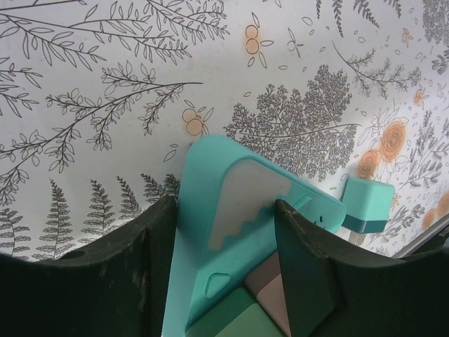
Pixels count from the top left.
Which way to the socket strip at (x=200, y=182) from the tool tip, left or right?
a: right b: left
b
